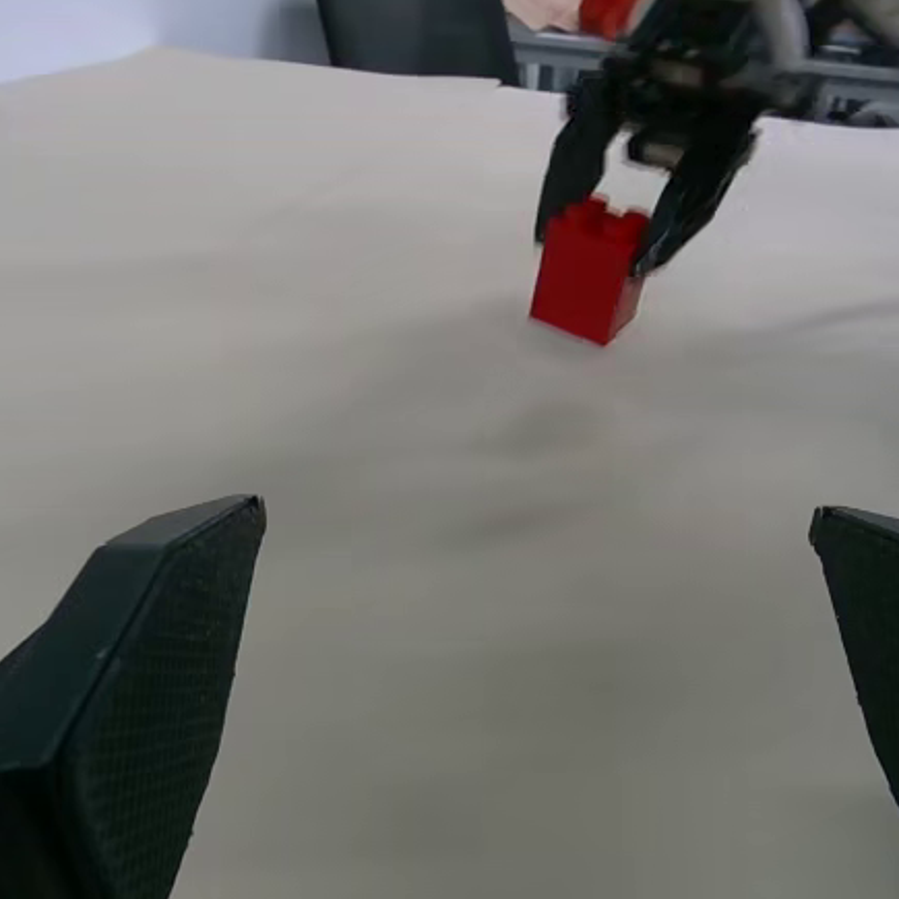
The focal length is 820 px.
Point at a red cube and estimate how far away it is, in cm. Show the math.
Location: (590, 271)
Opposite edges: (576, 334), (607, 203)
Span in pixels = sqrt((607 - 576)^2 + (334 - 203)^2) = 135 px
Actual span ≈ 5.6 cm
Distance = focal length * actual span / span in pixels = 820 * 5.6 / 135 = 34.0 cm
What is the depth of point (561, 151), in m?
0.340
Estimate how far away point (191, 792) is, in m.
0.077
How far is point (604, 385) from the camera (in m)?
0.326
